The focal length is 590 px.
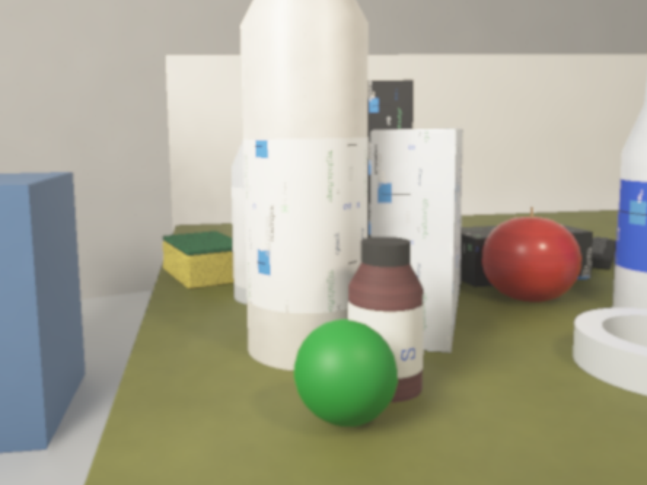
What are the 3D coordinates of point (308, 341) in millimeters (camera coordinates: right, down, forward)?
(-9, 53, 321)

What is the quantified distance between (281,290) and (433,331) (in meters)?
0.119

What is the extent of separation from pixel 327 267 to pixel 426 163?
102 millimetres

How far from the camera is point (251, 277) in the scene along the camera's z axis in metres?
0.413

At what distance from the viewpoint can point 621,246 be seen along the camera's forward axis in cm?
52.3

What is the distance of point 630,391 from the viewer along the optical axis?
14.95 inches

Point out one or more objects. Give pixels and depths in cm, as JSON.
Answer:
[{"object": "bottle", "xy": [392, 306], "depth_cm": 34.7}, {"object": "ball", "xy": [346, 373], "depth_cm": 30.3}, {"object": "sponge", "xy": [200, 258], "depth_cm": 60.0}]

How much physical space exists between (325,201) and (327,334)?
0.100 meters

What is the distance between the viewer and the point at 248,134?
0.393m

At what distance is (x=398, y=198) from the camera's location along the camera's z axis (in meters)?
0.425

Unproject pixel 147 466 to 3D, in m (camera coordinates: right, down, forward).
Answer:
(-0.085, 0.109, 0.287)

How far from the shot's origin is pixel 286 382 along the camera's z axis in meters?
0.384

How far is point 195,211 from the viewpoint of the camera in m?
1.105

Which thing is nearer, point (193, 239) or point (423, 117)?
point (193, 239)

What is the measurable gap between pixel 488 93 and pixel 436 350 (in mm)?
859

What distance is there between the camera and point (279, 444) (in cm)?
30.9
